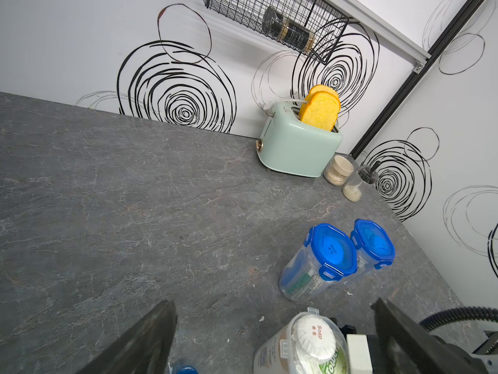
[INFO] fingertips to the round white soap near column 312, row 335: Right: 44 mm, down: 151 mm, forward: 75 mm.
